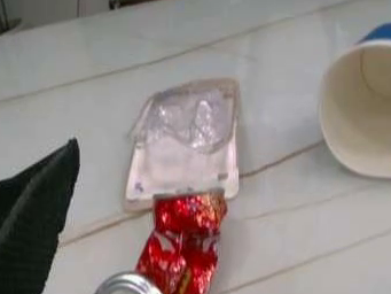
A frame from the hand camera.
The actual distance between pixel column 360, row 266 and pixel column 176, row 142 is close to 17.4 centimeters.
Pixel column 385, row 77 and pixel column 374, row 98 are 1.4 centimeters apart.
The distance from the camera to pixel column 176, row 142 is 34.1 centimeters.
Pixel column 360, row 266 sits 22.9 centimeters from the camera.
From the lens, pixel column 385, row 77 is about 26.3 centimeters away.
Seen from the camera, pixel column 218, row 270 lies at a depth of 25.9 centimeters.
